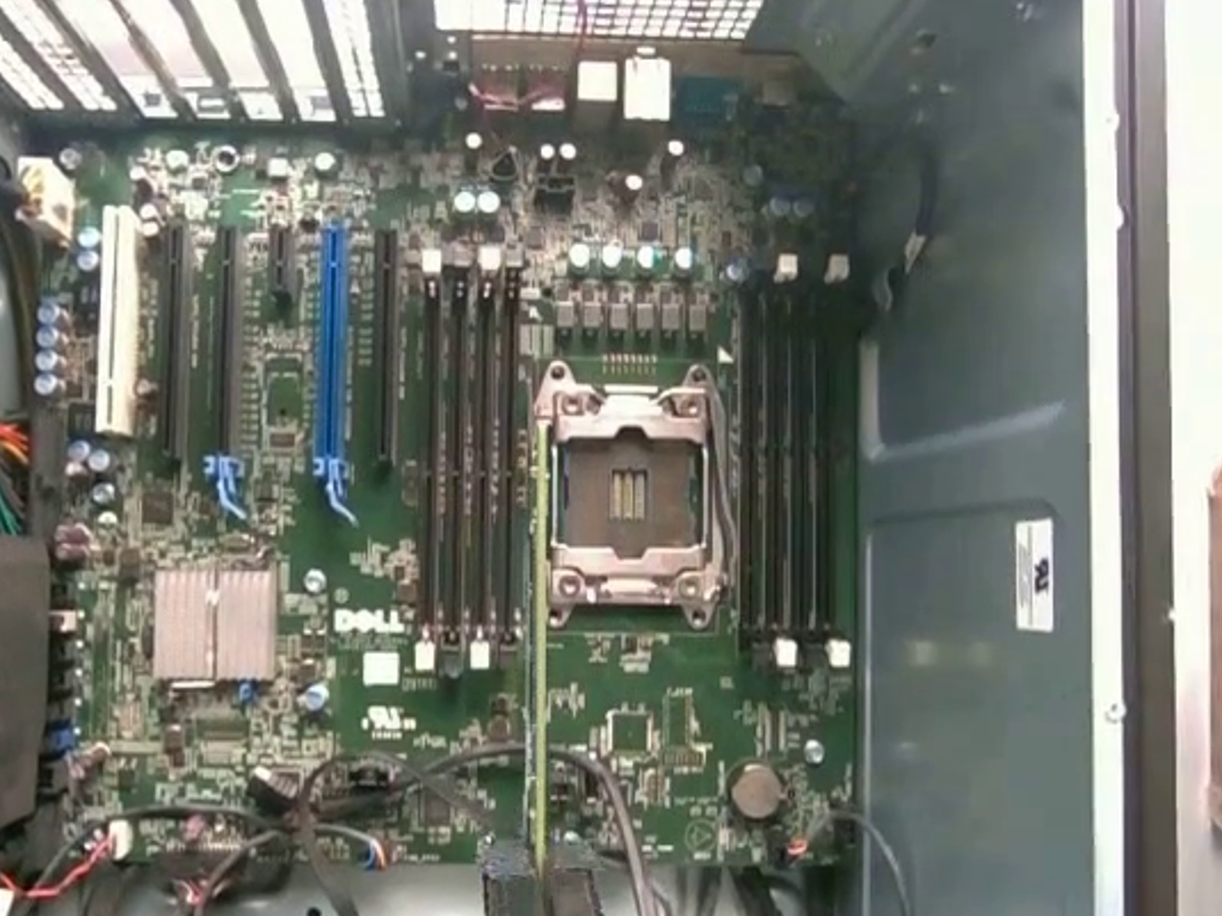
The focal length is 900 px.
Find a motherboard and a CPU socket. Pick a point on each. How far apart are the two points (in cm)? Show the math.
Motherboard: pixel (462, 453), depth ~ 35.0 cm
CPU socket: pixel (636, 503), depth ~ 35.2 cm
Difference in the image plane ~ 7.0 cm
Depth difference = 35.2 - 35.0 = 0.2 cm
Straight-line distance = sqrt(difference in the image plane**2 + depth difference**2) = sqrt(7.0**2 + 0.2**2) = 7.0 cm
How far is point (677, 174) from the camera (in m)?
0.360
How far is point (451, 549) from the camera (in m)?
0.349
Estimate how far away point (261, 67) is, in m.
0.311
